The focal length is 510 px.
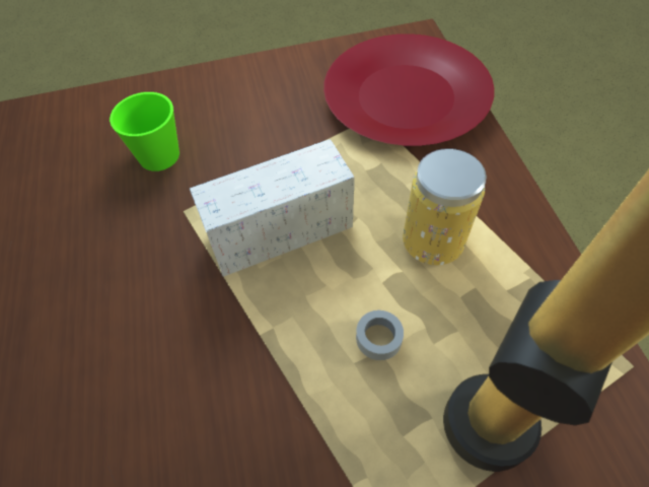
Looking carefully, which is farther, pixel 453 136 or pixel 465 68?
pixel 465 68

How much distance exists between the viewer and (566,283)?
0.28 metres

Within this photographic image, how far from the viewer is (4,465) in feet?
1.61

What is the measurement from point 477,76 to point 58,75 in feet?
6.20

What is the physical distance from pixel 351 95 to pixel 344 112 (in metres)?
0.05

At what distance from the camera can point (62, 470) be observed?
486 mm

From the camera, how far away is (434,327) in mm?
560

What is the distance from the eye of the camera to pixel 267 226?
560 mm

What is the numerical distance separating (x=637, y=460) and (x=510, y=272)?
213 millimetres

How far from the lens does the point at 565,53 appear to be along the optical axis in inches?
79.16

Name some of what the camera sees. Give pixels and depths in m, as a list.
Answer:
- jar (443, 206): 0.513 m
- plate (409, 89): 0.766 m
- cup (145, 119): 0.696 m

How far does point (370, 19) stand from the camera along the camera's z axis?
2.18m

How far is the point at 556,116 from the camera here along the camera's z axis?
1824 mm

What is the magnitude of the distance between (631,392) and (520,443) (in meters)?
0.15

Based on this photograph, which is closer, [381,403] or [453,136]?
[381,403]

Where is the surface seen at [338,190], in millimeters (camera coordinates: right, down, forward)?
(15, -59, 563)

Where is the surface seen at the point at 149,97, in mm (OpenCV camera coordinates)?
(-235, -195, 675)

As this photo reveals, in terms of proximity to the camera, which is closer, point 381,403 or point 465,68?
point 381,403
